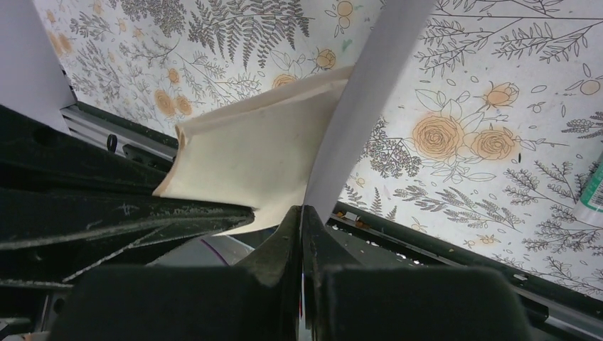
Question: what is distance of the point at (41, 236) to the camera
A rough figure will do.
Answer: ~94 mm

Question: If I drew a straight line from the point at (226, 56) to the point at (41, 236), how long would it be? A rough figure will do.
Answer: ~276 mm

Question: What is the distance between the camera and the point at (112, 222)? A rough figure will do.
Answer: ~107 mm

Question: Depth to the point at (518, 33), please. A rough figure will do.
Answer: ~195 mm

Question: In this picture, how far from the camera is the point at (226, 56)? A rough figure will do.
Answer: ~328 mm

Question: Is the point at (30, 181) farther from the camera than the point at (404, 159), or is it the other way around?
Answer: the point at (404, 159)

